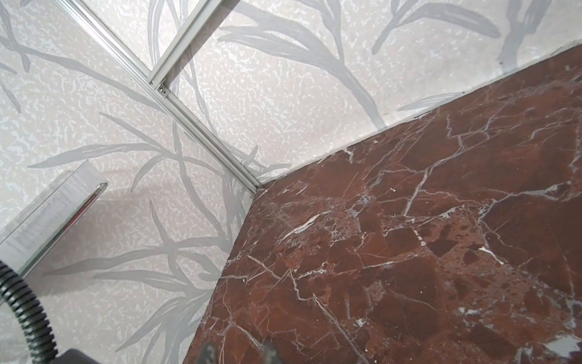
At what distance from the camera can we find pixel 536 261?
323 millimetres

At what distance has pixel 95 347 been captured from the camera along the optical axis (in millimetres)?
496

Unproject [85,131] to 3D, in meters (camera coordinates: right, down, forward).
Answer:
(-0.454, -0.105, 0.579)

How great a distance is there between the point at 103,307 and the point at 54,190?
0.241 m

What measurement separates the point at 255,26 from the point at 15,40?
498 mm

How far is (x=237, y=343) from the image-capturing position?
1.616ft

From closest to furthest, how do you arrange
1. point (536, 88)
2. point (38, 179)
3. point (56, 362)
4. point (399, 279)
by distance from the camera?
1. point (56, 362)
2. point (399, 279)
3. point (536, 88)
4. point (38, 179)

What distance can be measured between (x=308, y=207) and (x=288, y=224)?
53 millimetres

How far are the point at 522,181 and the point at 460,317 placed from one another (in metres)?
0.164

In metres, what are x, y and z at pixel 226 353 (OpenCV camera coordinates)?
(-0.113, 0.279, 0.493)

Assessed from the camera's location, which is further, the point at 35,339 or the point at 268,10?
the point at 268,10

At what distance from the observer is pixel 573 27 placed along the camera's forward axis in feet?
1.597

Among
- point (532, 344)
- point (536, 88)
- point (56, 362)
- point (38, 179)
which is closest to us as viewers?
point (56, 362)

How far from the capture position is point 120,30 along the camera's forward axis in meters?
0.651

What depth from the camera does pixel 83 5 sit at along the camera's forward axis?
620mm

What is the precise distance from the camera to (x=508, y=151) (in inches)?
16.55

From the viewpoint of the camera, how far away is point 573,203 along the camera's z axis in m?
0.339

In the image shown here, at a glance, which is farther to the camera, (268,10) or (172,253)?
(172,253)

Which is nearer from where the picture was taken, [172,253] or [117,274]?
[117,274]

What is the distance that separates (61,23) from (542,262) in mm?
901

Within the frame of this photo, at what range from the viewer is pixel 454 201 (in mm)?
419

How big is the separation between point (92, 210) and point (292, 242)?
1.381ft

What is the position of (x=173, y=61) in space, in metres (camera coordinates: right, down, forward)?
(-0.270, -0.257, 0.641)
